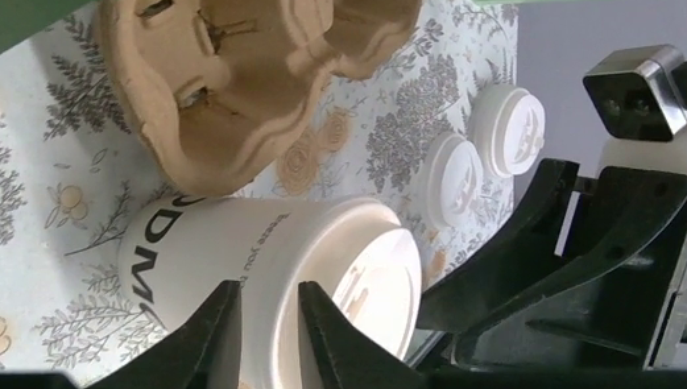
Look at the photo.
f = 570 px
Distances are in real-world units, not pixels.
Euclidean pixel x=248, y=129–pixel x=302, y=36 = 5.2 cm.
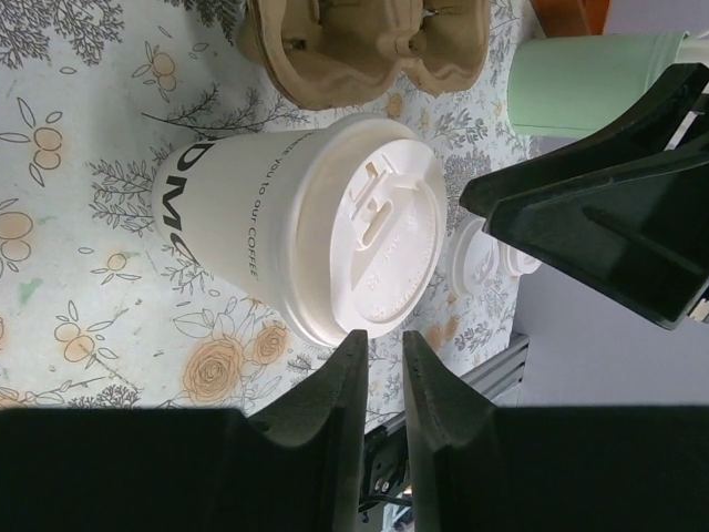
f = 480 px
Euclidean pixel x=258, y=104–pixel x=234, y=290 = 10.7 cm.
